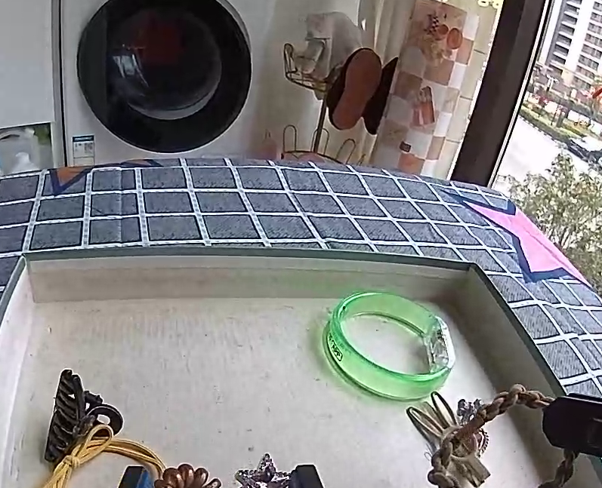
Of the surface at column 161, row 316 and the surface at column 317, row 88, the more remote from the camera is the surface at column 317, row 88.
A string stretched from the surface at column 384, row 305 to the surface at column 135, row 47 would measure one thousand one hundred thirty-six millimetres.
Along the camera's viewing axis, the surface at column 430, row 428 is two hundred fifteen millimetres out.
Seen from the camera, the surface at column 576, row 336 lies at a depth of three hundred thirty-five millimetres.
